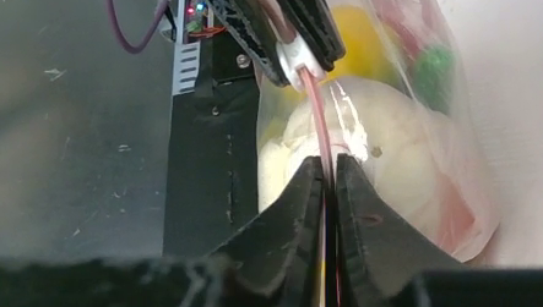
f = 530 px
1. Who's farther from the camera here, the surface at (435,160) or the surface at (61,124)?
the surface at (61,124)
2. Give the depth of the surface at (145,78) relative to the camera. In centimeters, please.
56.6 centimetres
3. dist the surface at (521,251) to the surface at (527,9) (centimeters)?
21.0 centimetres
